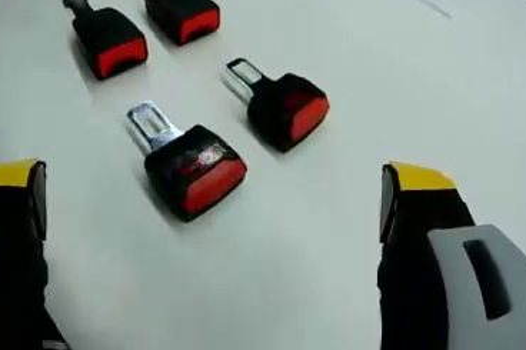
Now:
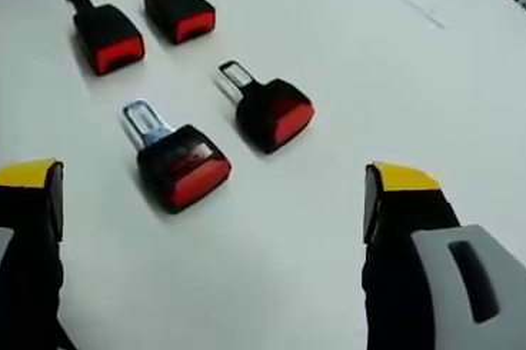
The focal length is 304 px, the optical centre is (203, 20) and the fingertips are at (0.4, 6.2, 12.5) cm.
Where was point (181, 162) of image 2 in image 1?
[192, 165]
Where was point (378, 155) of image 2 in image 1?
[394, 149]
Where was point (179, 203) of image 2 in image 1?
[192, 210]
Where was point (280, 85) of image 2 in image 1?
[292, 79]
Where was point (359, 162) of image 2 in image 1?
[377, 158]
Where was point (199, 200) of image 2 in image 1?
[214, 206]
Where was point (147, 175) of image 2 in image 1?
[157, 180]
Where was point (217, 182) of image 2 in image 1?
[233, 184]
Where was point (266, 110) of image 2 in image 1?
[280, 107]
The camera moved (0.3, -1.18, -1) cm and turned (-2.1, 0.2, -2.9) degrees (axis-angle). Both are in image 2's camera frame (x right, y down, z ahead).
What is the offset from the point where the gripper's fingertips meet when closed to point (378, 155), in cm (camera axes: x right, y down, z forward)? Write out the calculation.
Match in image 1: (394, 149)
Lens distortion: too large to triangulate
Estimated depth ≈ 21.6 cm
Right of the camera ≈ 15.3 cm
Down from the camera ≈ 11.9 cm
Offset = (right, down, depth) - fingertips = (15.3, 11.9, 21.6) - (0.4, 6.2, 12.5) = (14.9, 5.7, 9.1) cm
Is that point where the fingertips would close? no
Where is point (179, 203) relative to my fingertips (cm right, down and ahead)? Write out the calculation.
Match in image 1: (192, 210)
Lens distortion: too large to triangulate
Estimated depth ≈ 16.8 cm
Right of the camera ≈ -1.6 cm
Down from the camera ≈ 11.7 cm
Offset = (right, down, depth) - fingertips = (-1.6, 11.7, 16.8) - (0.4, 6.2, 12.5) = (-2.0, 5.5, 4.3) cm
Is that point where the fingertips would close? no
